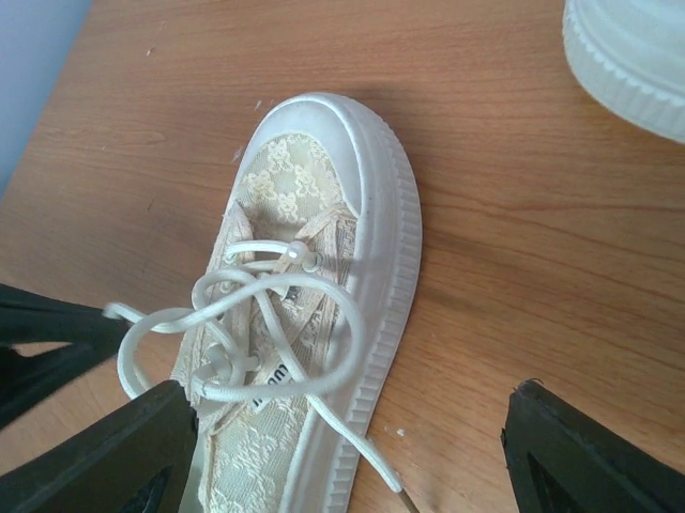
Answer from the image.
The distance from the camera to the point at <506, 363> comes out to 16.7 cm.
From the lens, the point at <167, 82> is about 38.1 cm away.
Depth comparison of the point at <294, 217> and the point at <666, 410>: the farther is the point at <294, 217>.
The distance from the camera to the point at <638, 277> comes out to 15.1 cm.
The camera sees the point at <108, 299> at a depth of 33.5 cm.
The point at <184, 190> sits 32.0 cm from the camera.
